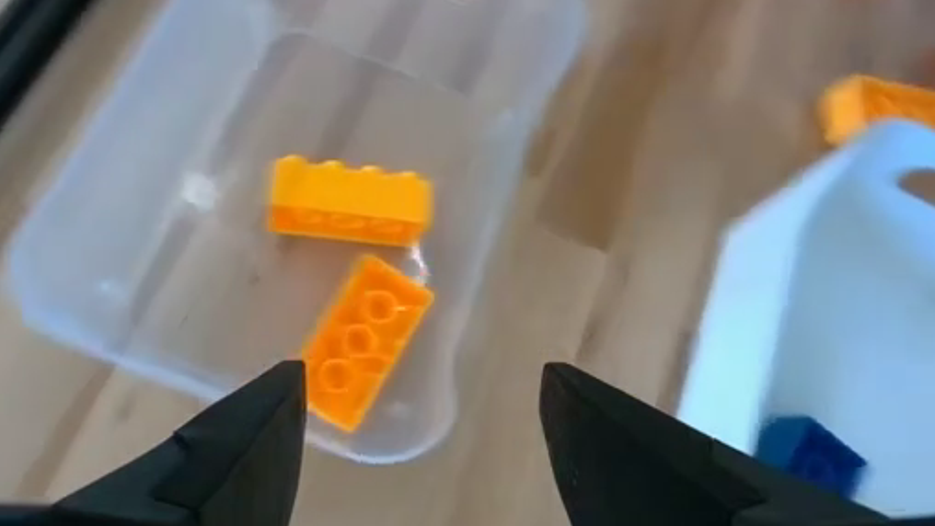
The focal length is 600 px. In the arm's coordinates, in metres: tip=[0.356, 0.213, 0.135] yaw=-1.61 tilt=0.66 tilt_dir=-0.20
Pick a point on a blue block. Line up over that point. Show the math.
Blue block: pixel (799, 447)
Going straight down, the gripper lands at: (363, 439)
Offset right in the image ≈ 0.182 m
Offset up in the image ≈ -0.005 m
Image right, in the arm's axes = (cos(yaw), sin(yaw)) = (cos(-1.61), sin(-1.61)) = (-0.039, -0.999)
Image up, in the arm's axes = (-sin(yaw), cos(yaw)) = (0.999, -0.039)
Move = offset right · image right + offset up · image up = 0.182 · (-0.039, -0.999) + (-0.005) · (0.999, -0.039) = (-0.012, -0.182) m
New position = tip + move = (0.356, 0.213) + (-0.012, -0.182) = (0.344, 0.031) m
Length of the move = √((-0.012)² + (-0.182)²) = 0.182 m
Lined up already (within 0.02 m)? 0.182 ≥ 0.02, so no
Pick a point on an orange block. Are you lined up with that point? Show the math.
Orange block: pixel (369, 322)
Going straight down, the gripper lands at: (363, 439)
Offset right in the image ≈ 0.000 m
Offset up in the image ≈ 0.043 m
Image right, in the arm's axes = (cos(yaw), sin(yaw)) = (cos(-1.61), sin(-1.61)) = (-0.039, -0.999)
Image up, in the arm's axes = (-sin(yaw), cos(yaw)) = (0.999, -0.039)
Move = offset right · image right + offset up · image up = 0.000 · (-0.039, -0.999) + 0.043 · (0.999, -0.039) = (0.043, -0.002) m
New position = tip + move = (0.356, 0.213) + (0.043, -0.002) = (0.399, 0.211) m
Length of the move = √(0.043² + (-0.002)²) = 0.043 m
Lined up (within 0.02 m)? 0.043 ≥ 0.02, so no
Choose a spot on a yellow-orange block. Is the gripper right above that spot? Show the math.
Yellow-orange block: pixel (365, 206)
Going straight down, the gripper lands at: (363, 439)
Offset right in the image ≈ -0.003 m
Offset up in the image ≈ 0.090 m
Image right, in the arm's axes = (cos(yaw), sin(yaw)) = (cos(-1.61), sin(-1.61)) = (-0.039, -0.999)
Image up, in the arm's axes = (-sin(yaw), cos(yaw)) = (0.999, -0.039)
Move = offset right · image right + offset up · image up = -0.003 · (-0.039, -0.999) + 0.090 · (0.999, -0.039) = (0.090, -0.001) m
New position = tip + move = (0.356, 0.213) + (0.090, -0.001) = (0.446, 0.212) m
Length of the move = √(0.090² + (-0.001)²) = 0.090 m
Lined up (within 0.02 m)? 0.090 ≥ 0.02, so no
